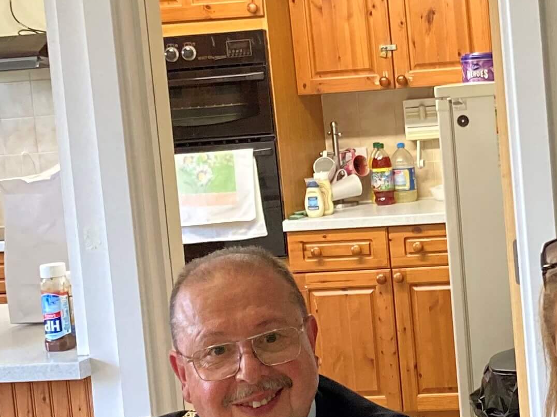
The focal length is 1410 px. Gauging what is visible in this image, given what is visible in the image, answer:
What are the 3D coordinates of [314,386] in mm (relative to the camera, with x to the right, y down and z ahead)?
(45, 223, 1759)

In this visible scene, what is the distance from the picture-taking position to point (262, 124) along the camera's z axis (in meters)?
6.08

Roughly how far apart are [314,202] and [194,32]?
3.02 feet

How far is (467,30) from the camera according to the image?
6.19m

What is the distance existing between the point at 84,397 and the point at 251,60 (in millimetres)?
3132

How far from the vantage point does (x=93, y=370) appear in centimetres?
312

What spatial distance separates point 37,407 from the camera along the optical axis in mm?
3155

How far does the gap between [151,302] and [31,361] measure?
30 cm

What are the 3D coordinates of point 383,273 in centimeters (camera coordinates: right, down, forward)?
(43, 27, 580)

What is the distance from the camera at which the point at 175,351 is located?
1781 mm

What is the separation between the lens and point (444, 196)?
14.3 feet

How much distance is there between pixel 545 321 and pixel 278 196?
424cm

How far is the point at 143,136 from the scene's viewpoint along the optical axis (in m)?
3.14

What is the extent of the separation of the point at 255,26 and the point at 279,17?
0.67ft

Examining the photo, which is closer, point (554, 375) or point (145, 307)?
point (554, 375)

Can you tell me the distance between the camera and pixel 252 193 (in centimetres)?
602

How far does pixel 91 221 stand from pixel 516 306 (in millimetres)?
989

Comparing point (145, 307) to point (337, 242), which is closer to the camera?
point (145, 307)

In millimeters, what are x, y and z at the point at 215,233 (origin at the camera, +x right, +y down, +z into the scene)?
(-272, 107, 6070)

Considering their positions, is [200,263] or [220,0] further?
[220,0]

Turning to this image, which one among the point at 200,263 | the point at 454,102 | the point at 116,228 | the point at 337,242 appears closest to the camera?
the point at 200,263

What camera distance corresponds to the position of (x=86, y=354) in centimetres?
314

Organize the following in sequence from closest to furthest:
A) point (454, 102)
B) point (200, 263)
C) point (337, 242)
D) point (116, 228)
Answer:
1. point (200, 263)
2. point (116, 228)
3. point (454, 102)
4. point (337, 242)
